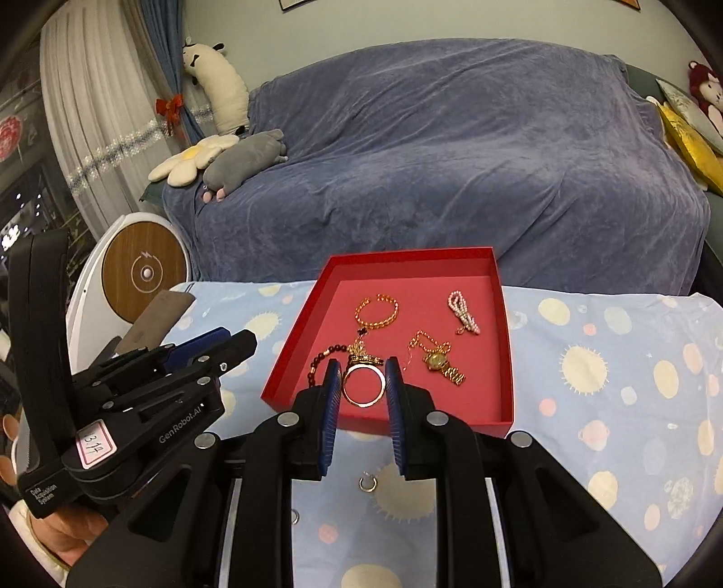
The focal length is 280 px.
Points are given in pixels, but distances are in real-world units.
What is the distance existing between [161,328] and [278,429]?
548 mm

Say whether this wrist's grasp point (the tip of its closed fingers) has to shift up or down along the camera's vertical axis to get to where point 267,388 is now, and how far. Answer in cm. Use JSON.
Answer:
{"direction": "down", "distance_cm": 6.3}

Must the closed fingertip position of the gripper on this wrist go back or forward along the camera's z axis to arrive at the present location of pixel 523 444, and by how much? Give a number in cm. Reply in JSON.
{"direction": "back", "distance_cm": 7.2}

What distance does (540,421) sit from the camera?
21.1cm

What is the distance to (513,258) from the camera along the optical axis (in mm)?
692

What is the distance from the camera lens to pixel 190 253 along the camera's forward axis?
1.127 metres

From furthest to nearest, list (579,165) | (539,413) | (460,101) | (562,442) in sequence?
(460,101) → (579,165) → (539,413) → (562,442)

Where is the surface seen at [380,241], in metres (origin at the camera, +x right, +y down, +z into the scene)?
(0.055, -0.155, 0.824)

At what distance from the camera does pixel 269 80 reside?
1268mm

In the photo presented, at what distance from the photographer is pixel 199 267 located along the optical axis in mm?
1174

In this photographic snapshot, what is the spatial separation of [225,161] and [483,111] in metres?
1.076

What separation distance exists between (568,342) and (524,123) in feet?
3.067

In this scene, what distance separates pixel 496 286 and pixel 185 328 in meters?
0.526

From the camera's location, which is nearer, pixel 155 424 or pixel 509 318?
pixel 155 424

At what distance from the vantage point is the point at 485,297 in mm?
343

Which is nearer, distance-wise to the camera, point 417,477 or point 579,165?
point 417,477

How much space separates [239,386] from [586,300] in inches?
19.22

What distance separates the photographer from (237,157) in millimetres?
1028

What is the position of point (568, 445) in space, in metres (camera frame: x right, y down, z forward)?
(0.198, 0.145, 0.181)

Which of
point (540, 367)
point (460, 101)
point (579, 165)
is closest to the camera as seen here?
point (540, 367)

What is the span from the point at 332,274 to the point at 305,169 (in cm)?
74.5

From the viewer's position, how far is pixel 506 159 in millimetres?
672

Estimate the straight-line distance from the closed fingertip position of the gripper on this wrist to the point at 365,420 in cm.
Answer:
12.1

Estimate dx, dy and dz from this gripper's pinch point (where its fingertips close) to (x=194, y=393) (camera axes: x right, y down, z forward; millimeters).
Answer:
(-73, 6, -31)

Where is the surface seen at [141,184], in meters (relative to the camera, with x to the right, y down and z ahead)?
(-1.242, -0.617, 1.112)

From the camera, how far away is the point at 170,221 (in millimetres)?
1050

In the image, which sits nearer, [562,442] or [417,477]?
[417,477]
